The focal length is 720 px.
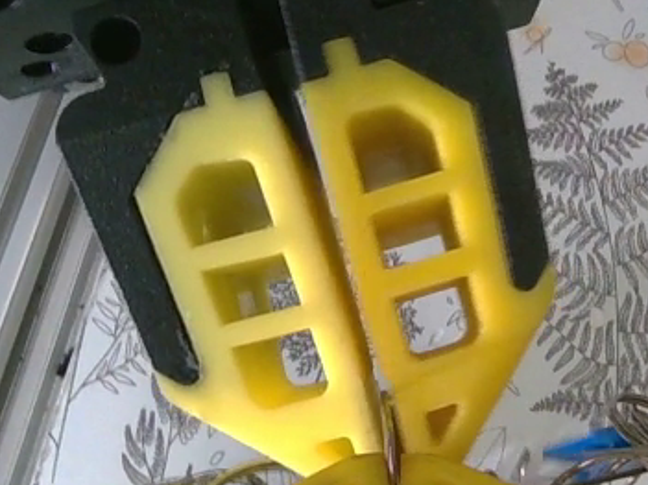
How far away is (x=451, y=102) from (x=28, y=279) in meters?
0.23

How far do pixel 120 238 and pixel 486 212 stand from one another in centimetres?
4.7

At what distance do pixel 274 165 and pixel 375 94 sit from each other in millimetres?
15

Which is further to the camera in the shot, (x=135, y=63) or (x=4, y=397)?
(x=4, y=397)

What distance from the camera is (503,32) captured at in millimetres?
87

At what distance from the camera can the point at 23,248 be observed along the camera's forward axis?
11.13 inches

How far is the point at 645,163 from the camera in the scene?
27.1cm

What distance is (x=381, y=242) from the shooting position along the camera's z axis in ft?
0.32

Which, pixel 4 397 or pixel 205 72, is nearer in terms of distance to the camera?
pixel 205 72

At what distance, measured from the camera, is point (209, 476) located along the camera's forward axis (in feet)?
0.79

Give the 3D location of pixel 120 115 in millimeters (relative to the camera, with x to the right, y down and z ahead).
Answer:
(-25, -16, 92)

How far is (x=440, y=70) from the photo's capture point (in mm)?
88

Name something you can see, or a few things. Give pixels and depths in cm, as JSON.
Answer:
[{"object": "blue key", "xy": [588, 443], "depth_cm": 23.6}]

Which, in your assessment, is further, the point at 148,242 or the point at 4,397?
the point at 4,397

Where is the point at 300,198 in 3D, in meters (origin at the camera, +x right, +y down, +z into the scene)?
(-0.003, -0.006, 0.092)

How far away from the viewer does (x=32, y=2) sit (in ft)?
0.31

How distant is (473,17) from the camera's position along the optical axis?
8.7 centimetres

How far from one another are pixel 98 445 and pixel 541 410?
0.15m
